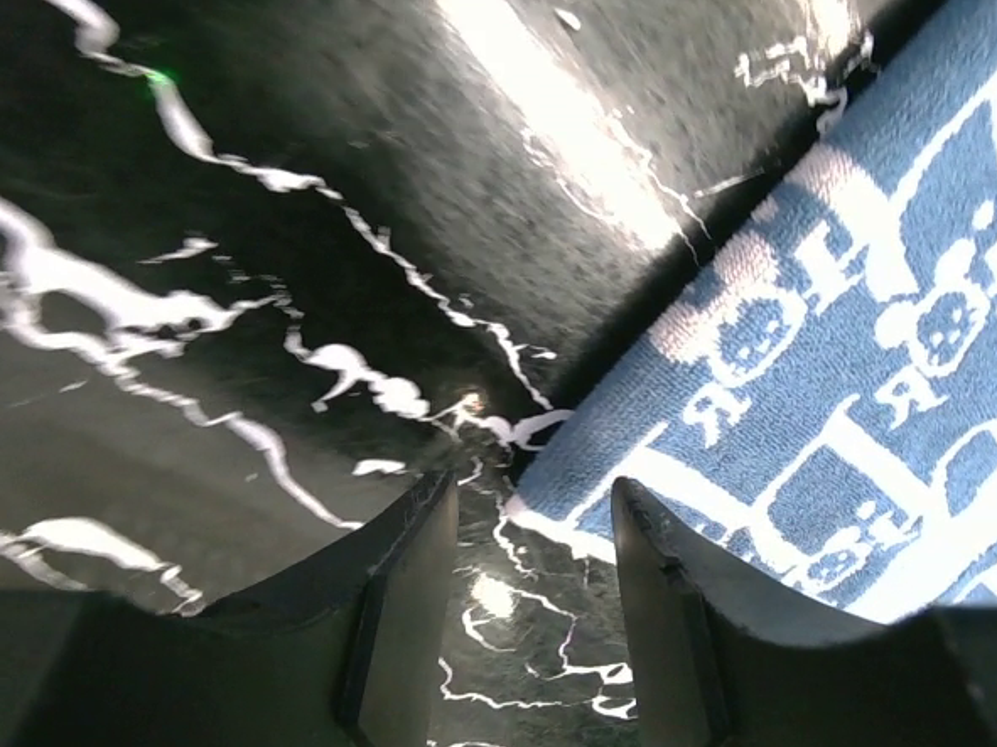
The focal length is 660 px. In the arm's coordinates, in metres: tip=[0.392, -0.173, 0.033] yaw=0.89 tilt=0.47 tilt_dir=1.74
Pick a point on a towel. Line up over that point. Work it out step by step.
Towel: pixel (849, 405)
Where the gripper would land: (509, 446)
Gap right in the image ≈ 0.092 m
Gap up in the image ≈ 0.004 m
Image right, in the arm's axes = (cos(yaw), sin(yaw)) = (cos(0.89), sin(0.89)) = (0.629, 0.777)
Image up, in the arm's axes = (-sin(yaw), cos(yaw)) = (-0.777, 0.629)
Move = gap right × image right + gap up × image up = 0.092 × (0.629, 0.777) + 0.004 × (-0.777, 0.629) = (0.055, 0.074) m
New position = tip + move = (0.392, -0.173) + (0.055, 0.074) = (0.447, -0.099) m
Length of the move = √(0.055² + 0.074²) = 0.092 m
Lined up before moving (within 0.02 m)? 0.092 ≥ 0.02, so no
